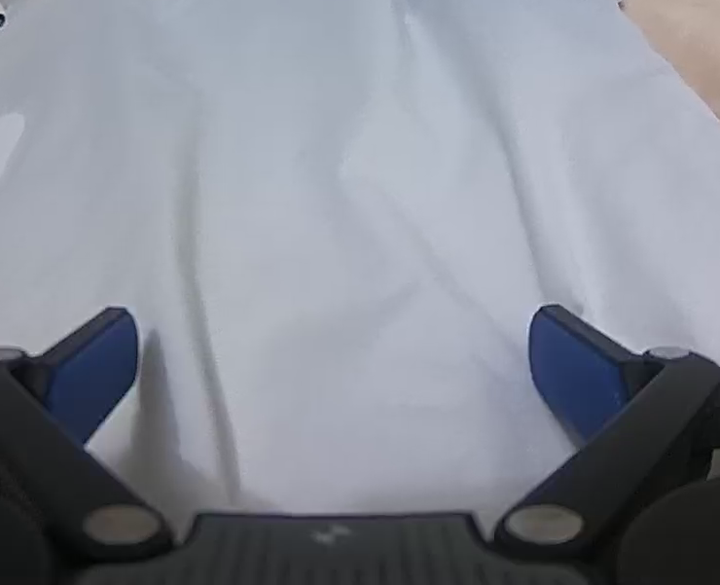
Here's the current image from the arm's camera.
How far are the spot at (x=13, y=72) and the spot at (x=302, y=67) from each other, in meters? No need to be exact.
Roughly 0.18 metres.
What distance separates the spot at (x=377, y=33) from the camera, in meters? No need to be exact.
Roughly 0.24 metres.
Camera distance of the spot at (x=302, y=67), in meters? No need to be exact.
Roughly 0.25 metres.
